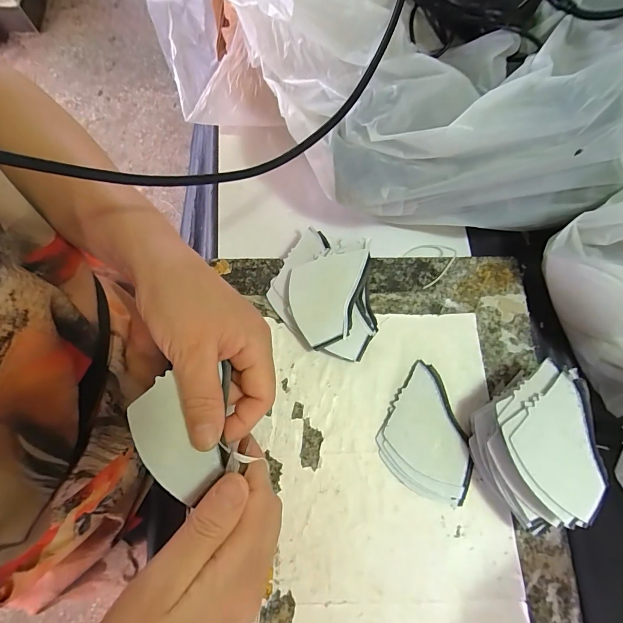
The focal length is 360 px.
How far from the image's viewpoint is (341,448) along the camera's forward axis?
0.292 meters

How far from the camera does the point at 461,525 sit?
11.04 inches

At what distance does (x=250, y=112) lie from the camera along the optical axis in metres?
0.366

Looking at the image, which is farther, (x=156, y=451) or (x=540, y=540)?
(x=540, y=540)

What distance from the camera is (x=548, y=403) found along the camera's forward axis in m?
0.257

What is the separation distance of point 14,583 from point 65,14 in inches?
73.85

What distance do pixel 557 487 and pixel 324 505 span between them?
0.163 meters

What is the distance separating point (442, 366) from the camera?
31.1 centimetres

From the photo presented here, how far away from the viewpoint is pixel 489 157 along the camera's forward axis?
0.284 metres

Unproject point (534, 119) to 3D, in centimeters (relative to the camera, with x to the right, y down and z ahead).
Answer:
(15.7, -13.5, 25.2)

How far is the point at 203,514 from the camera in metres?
0.187

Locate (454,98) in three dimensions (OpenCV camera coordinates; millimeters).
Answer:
(108, -160, 270)

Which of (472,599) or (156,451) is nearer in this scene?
(156,451)

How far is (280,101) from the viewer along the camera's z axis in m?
0.288

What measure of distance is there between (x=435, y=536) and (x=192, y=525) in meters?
0.195

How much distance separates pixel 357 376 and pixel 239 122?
28.5 centimetres

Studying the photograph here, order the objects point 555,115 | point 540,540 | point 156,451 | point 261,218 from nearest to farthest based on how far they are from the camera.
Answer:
point 156,451 < point 555,115 < point 540,540 < point 261,218

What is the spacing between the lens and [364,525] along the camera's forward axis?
0.279 metres

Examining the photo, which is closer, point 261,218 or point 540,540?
point 540,540

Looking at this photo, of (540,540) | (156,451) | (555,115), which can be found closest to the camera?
(156,451)

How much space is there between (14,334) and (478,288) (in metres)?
0.353

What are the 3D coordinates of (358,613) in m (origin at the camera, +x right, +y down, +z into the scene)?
(0.035, 0.223, 0.264)

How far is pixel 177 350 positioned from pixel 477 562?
0.901 feet
